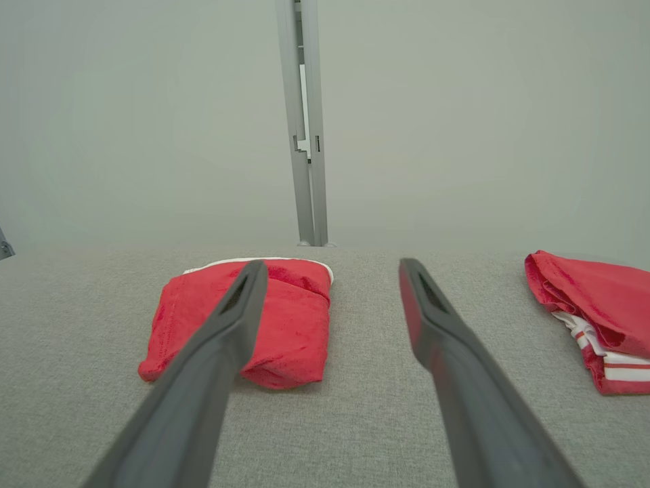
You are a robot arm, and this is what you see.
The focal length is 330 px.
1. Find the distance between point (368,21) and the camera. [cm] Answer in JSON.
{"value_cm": 63.8}
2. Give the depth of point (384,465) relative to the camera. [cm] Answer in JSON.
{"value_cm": 21.7}
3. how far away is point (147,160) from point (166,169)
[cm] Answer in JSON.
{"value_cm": 5.5}
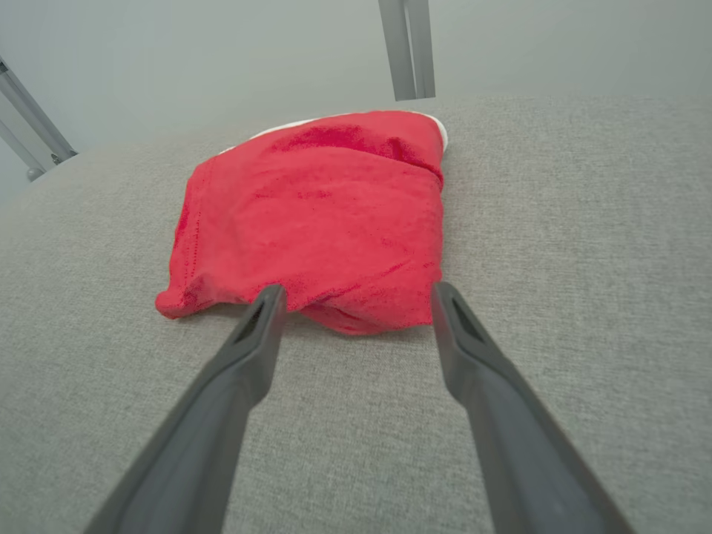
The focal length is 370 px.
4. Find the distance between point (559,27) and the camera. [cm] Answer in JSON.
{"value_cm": 52.7}
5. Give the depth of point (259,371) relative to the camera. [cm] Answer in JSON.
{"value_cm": 8.3}
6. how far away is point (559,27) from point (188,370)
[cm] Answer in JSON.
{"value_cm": 64.9}
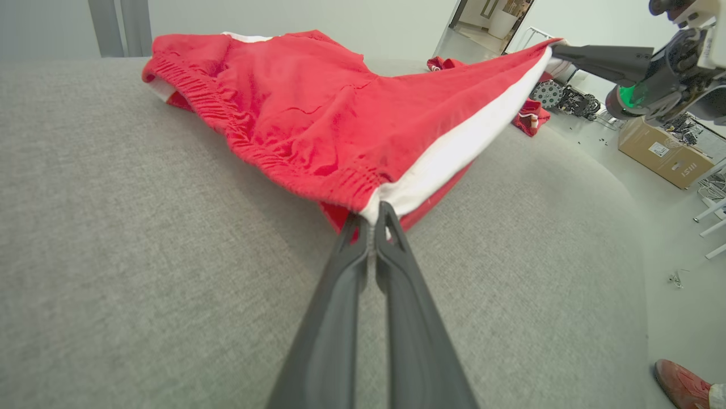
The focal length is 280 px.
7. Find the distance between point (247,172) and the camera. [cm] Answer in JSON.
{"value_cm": 16.2}
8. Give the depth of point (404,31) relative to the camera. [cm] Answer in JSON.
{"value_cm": 88.5}
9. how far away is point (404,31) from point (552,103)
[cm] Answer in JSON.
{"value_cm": 173.8}
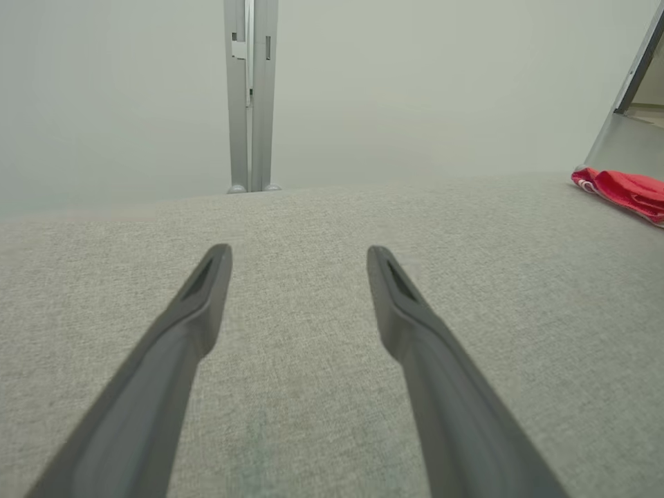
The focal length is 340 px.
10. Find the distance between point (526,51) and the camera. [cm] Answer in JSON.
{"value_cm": 73.6}
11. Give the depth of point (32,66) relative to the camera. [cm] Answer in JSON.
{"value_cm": 41.6}
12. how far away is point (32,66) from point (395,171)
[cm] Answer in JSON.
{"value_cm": 68.4}
